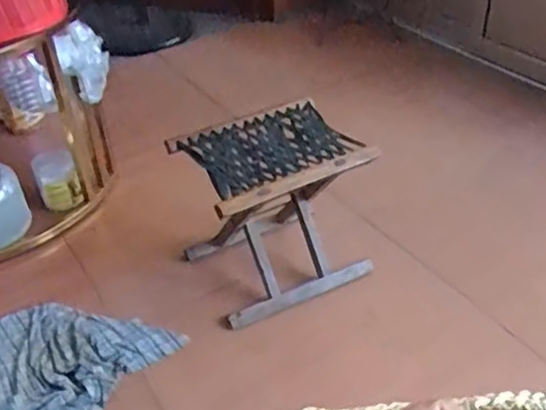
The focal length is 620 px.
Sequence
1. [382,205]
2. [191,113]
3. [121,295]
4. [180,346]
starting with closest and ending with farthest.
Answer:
[180,346]
[121,295]
[382,205]
[191,113]

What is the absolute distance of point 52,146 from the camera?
1520mm

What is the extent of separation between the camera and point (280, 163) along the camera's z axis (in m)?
1.113

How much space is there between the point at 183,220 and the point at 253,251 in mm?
532

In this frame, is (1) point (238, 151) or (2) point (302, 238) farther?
(2) point (302, 238)

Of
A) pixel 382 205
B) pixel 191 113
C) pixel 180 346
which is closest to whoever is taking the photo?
pixel 180 346

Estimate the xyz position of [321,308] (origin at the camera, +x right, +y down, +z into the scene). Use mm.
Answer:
(93, 200, 1199)

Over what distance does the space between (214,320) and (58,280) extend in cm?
37.2

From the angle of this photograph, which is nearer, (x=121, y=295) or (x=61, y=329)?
(x=61, y=329)

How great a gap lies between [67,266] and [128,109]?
17.81 inches

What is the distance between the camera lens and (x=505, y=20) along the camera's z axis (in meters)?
1.918

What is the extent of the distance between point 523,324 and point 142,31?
1614mm

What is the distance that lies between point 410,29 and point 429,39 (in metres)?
0.076

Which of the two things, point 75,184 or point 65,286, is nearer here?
point 65,286

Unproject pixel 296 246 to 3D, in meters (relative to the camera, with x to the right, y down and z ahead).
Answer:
(0.050, 0.090, 1.355)

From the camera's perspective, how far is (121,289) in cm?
130.2

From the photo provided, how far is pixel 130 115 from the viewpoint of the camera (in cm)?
160.0

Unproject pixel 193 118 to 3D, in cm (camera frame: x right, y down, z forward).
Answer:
(-22.9, -24.9, 179.7)

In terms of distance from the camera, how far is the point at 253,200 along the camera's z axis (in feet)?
3.340

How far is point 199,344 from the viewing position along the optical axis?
1155 millimetres

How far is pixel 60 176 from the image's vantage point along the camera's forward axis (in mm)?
1466

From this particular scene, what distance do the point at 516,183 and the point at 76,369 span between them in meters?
1.035

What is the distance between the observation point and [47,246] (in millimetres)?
1376
